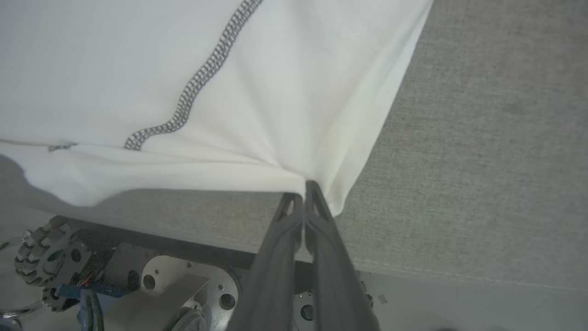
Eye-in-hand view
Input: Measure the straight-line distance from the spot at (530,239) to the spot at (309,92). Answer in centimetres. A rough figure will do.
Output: Roughly 14 cm.
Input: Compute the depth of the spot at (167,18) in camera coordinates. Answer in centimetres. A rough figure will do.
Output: Estimated at 11 cm.
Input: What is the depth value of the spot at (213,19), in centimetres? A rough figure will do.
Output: Somewhere near 11 cm.
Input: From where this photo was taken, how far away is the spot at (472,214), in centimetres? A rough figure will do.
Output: Depth: 11 cm.
